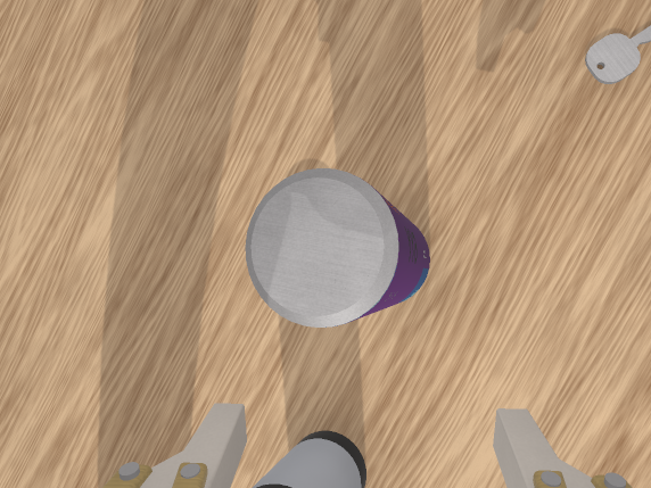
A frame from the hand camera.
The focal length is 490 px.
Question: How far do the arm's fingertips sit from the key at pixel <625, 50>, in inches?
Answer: Roughly 9.5 in.

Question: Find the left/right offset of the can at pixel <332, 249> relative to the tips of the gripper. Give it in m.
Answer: About 0.012 m left.

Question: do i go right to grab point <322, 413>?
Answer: no

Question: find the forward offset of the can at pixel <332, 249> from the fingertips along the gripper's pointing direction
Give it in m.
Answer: I'd say 0.023 m.

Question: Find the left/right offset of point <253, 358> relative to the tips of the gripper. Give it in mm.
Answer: From here, 72 mm left.

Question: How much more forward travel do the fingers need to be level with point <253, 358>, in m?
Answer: 0.140 m from the fingertips.

